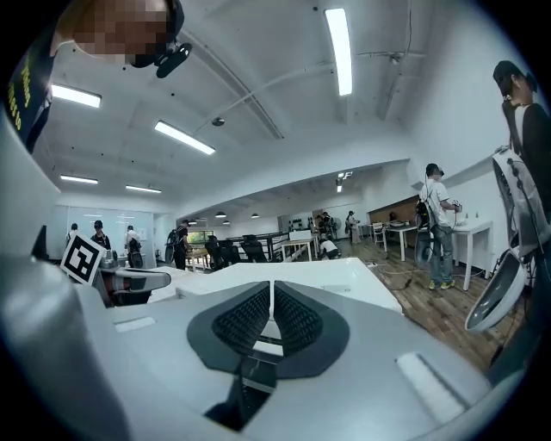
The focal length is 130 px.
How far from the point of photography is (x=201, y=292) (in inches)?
9.22

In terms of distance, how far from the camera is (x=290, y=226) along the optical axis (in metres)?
5.457

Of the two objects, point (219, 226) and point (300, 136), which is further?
point (219, 226)

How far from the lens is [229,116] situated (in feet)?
7.407

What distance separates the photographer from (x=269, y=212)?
205.57 inches

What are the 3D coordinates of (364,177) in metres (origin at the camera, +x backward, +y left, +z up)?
(-4.432, -3.572, 1.620)

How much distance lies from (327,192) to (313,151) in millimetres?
2645

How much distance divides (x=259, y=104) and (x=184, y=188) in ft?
14.880

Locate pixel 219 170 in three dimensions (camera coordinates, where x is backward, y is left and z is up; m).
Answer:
(-3.849, 1.774, 1.532)

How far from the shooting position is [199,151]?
314.5cm

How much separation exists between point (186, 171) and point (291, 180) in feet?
12.595

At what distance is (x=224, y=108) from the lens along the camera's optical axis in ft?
6.693

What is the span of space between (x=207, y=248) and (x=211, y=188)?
2.066 m

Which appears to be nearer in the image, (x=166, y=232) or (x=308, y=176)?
(x=308, y=176)

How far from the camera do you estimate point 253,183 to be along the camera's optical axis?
3335 millimetres

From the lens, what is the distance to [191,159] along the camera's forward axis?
3.434 metres

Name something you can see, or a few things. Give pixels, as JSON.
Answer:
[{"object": "handle", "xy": [267, 347]}]

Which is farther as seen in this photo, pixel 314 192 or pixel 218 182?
pixel 314 192
